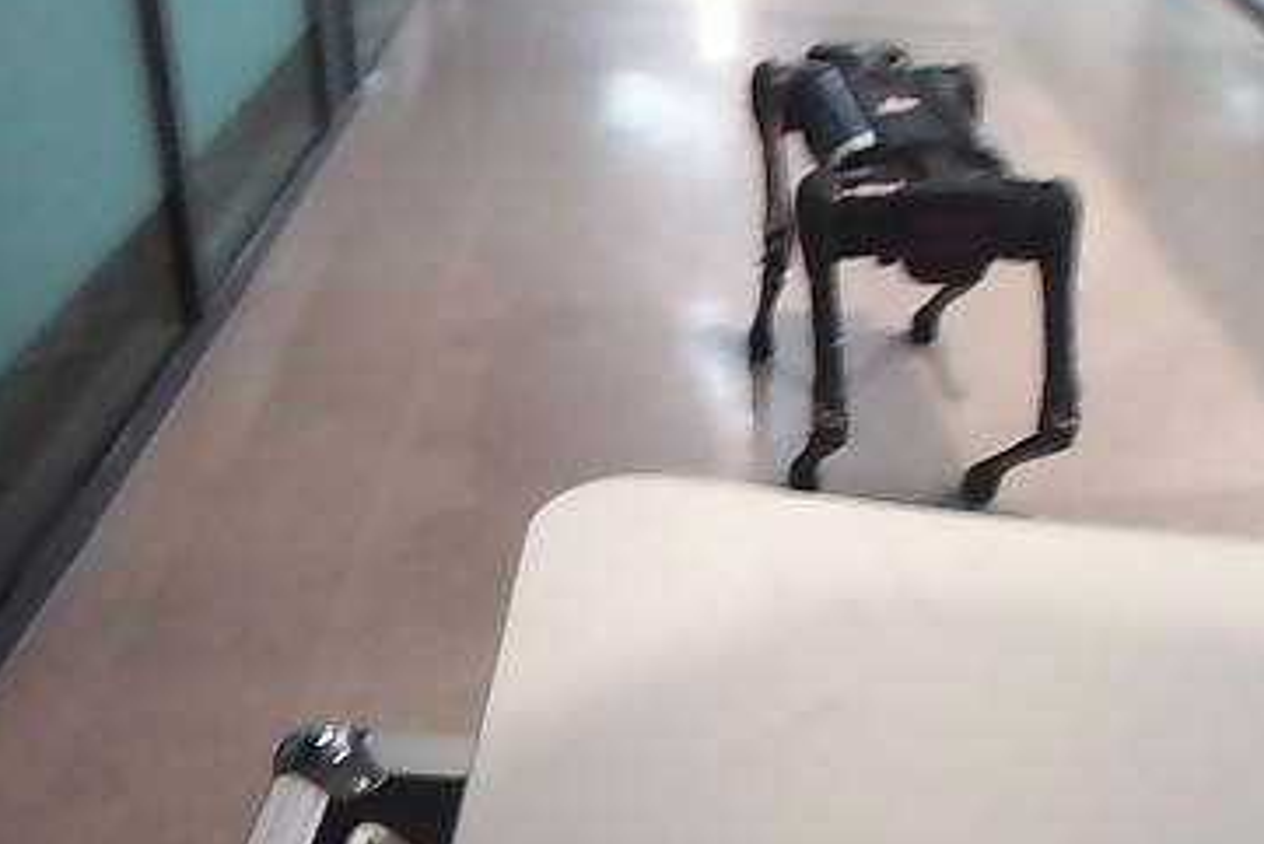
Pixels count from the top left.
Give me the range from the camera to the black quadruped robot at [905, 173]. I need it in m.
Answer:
1.757
